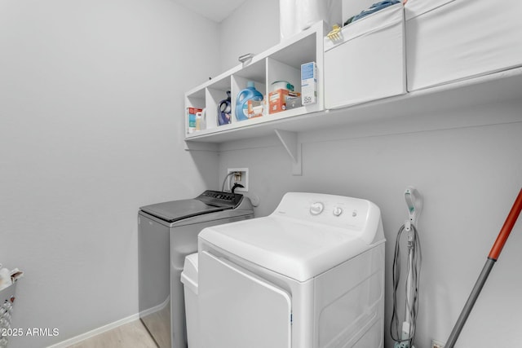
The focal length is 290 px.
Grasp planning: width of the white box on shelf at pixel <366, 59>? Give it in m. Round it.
0.3
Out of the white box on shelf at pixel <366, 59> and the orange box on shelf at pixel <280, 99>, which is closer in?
white box on shelf
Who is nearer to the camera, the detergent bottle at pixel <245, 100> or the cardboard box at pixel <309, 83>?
cardboard box
